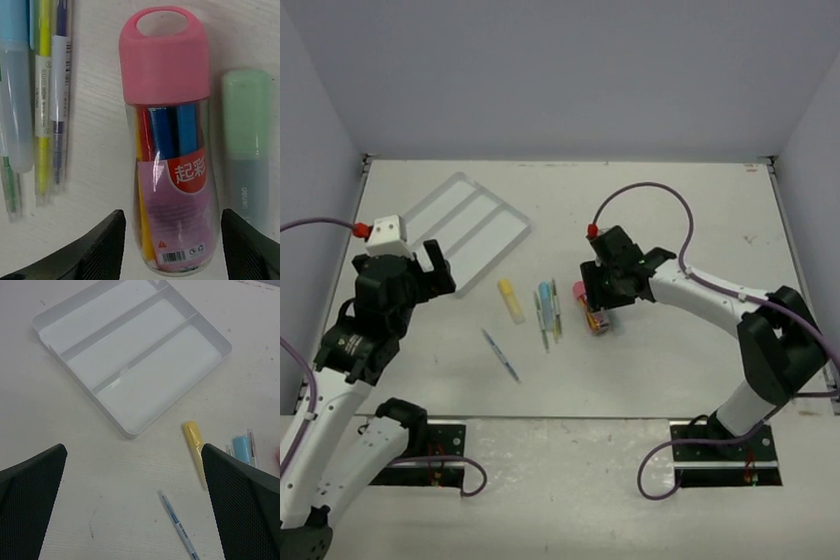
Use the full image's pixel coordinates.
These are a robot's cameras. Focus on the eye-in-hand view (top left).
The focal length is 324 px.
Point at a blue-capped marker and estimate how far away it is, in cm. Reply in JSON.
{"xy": [12, 75], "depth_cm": 18.0}
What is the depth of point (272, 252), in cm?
9.3
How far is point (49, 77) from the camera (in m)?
0.187
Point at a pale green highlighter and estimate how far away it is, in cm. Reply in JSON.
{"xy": [248, 144], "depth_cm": 16.9}
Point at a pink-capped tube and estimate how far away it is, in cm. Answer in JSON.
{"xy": [170, 140], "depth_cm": 14.9}
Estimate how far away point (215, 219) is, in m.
0.175
